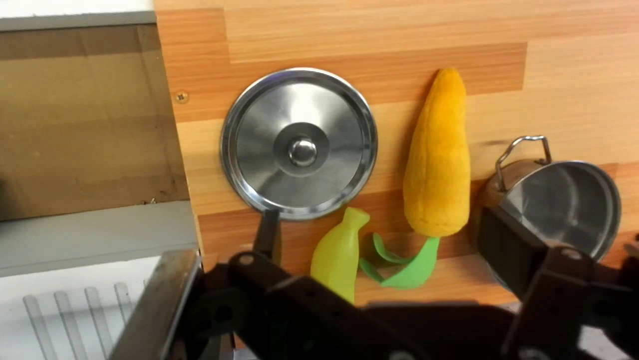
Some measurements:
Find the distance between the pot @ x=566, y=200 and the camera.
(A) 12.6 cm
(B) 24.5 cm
(B)

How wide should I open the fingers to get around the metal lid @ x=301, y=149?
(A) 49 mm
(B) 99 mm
(B)

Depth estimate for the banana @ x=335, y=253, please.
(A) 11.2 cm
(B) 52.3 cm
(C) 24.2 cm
(C)

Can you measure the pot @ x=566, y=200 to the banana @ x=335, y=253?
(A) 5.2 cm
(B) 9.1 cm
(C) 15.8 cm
(C)

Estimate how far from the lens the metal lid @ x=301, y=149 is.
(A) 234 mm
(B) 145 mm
(A)

